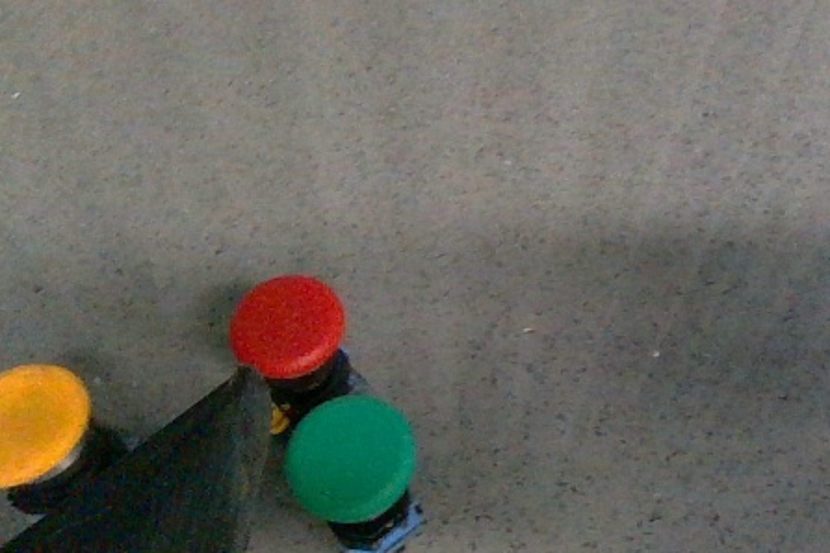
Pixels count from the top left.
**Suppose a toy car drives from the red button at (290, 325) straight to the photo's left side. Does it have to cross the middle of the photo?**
no

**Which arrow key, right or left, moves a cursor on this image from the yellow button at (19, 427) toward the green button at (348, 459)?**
right

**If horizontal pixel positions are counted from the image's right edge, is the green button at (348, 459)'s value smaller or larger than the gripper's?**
larger

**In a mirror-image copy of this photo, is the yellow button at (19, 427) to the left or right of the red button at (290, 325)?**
right

